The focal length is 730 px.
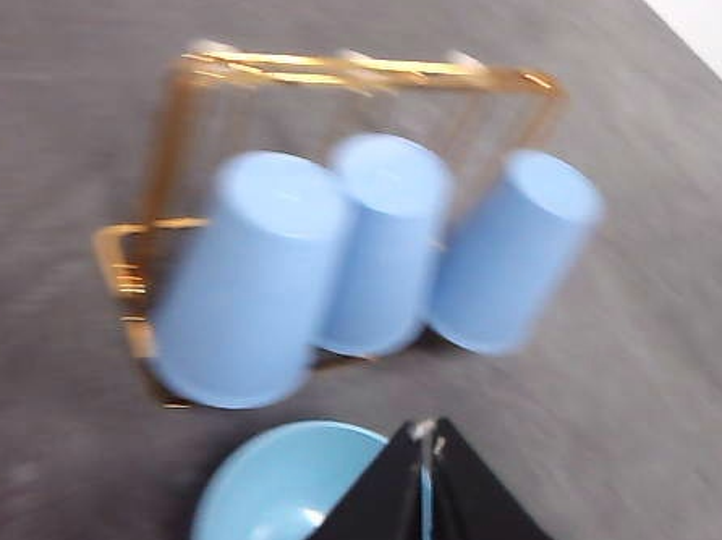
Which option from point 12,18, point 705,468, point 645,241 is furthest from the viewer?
point 645,241

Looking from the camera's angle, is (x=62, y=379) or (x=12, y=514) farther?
(x=62, y=379)

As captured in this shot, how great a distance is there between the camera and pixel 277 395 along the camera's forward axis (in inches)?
14.93

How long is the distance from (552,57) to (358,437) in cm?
62.5

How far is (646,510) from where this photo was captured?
473 mm

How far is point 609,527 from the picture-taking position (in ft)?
1.49

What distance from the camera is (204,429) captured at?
410 millimetres

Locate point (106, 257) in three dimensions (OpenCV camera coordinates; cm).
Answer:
(-15.3, -0.7, 46.0)

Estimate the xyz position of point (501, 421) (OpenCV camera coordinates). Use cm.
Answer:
(9.3, 10.0, 48.1)

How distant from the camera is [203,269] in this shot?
13.18 inches

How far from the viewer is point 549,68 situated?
830 millimetres

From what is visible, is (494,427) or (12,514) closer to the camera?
(12,514)

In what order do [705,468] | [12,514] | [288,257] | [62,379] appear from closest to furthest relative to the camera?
[288,257] < [12,514] < [62,379] < [705,468]

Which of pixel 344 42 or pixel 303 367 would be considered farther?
pixel 344 42

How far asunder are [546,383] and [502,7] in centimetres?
55.3

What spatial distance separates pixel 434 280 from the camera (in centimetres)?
44.6

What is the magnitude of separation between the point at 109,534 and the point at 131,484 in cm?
2.6

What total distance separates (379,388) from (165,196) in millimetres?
179

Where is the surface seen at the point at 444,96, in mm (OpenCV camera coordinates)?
(81, -170, 714)

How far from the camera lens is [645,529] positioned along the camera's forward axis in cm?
46.3

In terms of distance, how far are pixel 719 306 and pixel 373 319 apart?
1.330ft

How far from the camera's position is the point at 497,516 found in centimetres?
8.7

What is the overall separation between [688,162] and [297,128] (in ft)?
1.53
